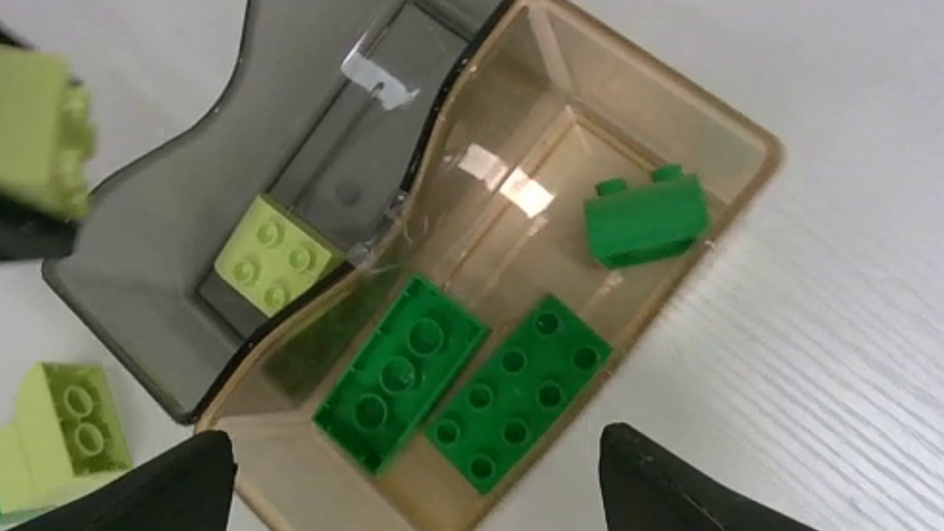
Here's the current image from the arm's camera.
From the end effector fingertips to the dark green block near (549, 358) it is 4in.
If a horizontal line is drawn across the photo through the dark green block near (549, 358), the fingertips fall below it.
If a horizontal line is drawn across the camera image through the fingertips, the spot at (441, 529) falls below it.
